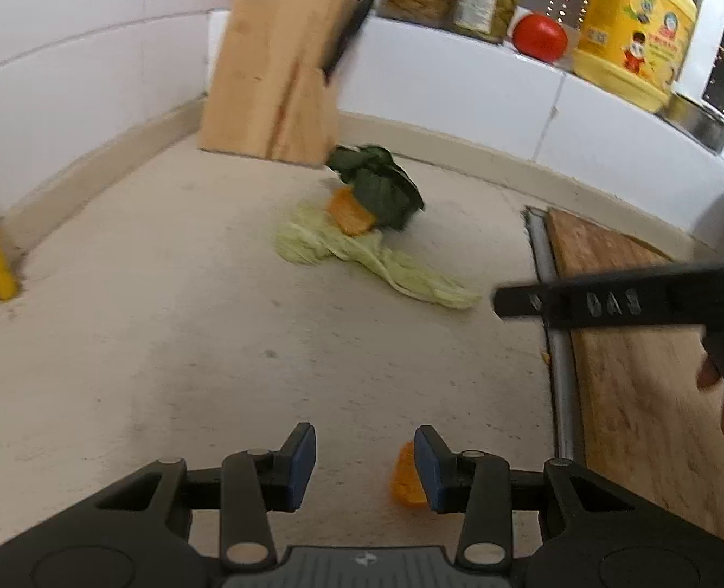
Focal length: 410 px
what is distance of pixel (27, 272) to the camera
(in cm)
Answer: 24.5 cm
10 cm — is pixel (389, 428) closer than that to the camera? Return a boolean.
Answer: false
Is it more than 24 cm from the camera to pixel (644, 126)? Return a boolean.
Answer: true
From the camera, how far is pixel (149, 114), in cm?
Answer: 39.3 cm
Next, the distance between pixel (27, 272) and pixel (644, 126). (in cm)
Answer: 65.0 cm
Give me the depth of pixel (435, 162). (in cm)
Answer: 47.2 cm
